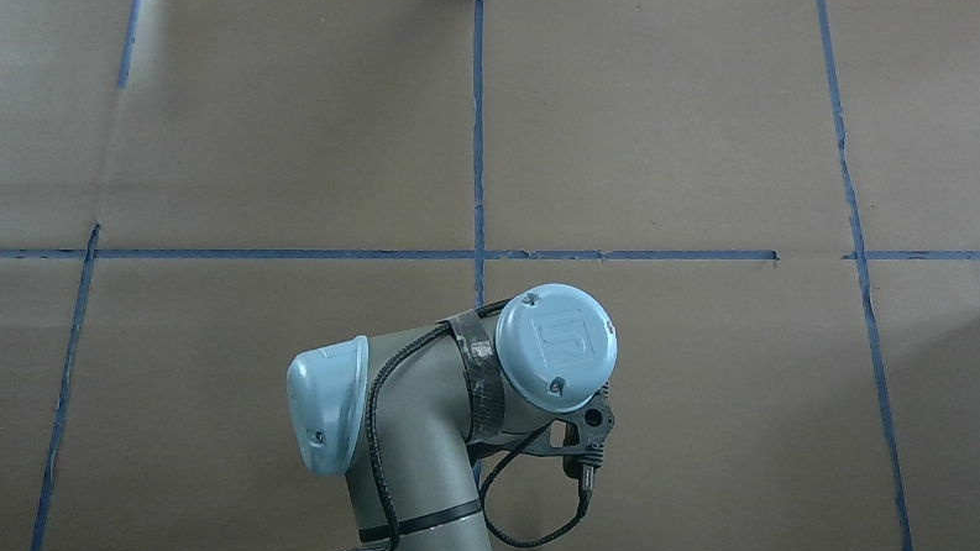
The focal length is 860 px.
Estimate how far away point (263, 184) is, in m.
0.928
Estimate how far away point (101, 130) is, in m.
0.943
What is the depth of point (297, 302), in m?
0.882
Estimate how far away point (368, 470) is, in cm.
49.6
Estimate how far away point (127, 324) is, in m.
0.864
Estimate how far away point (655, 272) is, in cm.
89.3
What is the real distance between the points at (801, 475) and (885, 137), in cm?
40.0
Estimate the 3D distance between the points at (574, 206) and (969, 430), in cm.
44.8
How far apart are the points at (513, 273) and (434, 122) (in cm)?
20.4
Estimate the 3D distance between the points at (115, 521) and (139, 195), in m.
0.351
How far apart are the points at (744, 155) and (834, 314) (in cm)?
20.2
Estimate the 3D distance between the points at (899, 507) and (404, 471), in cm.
53.7
